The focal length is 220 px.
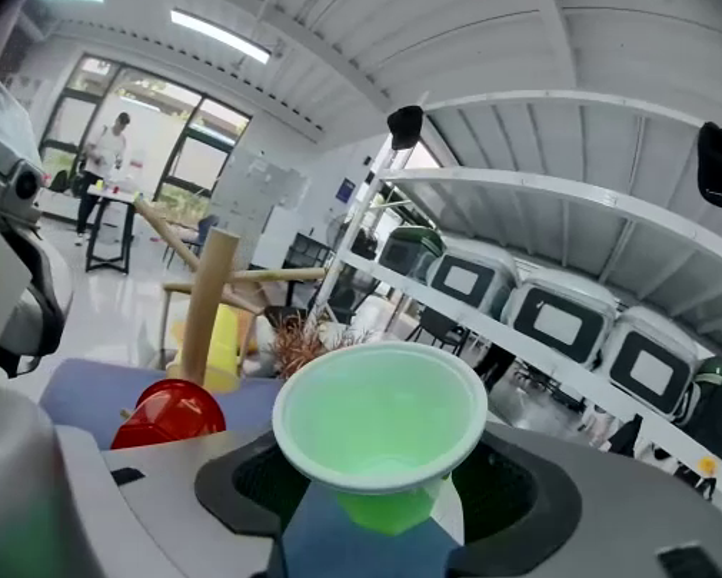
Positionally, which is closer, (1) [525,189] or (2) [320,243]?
(1) [525,189]

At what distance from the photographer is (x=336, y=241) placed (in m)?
4.50

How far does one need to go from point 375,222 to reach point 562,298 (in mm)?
5018

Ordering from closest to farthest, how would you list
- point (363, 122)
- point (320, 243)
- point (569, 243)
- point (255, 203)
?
point (569, 243) < point (363, 122) < point (255, 203) < point (320, 243)

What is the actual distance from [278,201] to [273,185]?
0.901 feet

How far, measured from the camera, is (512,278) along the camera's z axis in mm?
618

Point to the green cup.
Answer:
(379, 424)

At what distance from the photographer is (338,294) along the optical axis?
72.31 inches

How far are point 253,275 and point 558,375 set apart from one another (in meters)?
0.53

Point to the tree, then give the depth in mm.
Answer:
(208, 309), 135 mm

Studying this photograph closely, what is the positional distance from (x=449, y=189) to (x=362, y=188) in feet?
13.31

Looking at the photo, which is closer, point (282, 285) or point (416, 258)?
point (416, 258)

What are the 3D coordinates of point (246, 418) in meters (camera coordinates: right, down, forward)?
(-0.227, 0.243, 0.353)

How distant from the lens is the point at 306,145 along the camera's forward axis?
3.56 metres

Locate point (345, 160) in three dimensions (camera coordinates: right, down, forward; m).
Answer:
(-0.342, -2.531, 4.039)

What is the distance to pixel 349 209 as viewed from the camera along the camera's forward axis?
4445 mm

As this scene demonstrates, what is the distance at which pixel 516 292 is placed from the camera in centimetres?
56.2

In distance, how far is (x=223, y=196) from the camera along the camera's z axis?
309.9 centimetres

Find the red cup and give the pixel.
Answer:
[169, 412]

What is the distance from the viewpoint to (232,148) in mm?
3031
